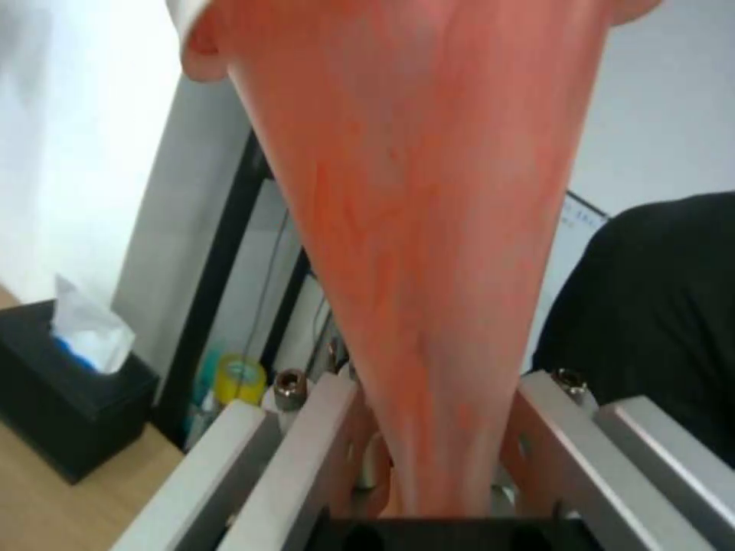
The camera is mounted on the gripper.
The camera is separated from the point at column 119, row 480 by fifty-four centimetres.
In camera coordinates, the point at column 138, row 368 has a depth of fifty-eight centimetres.
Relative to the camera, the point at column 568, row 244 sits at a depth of two hundred eighteen centimetres.
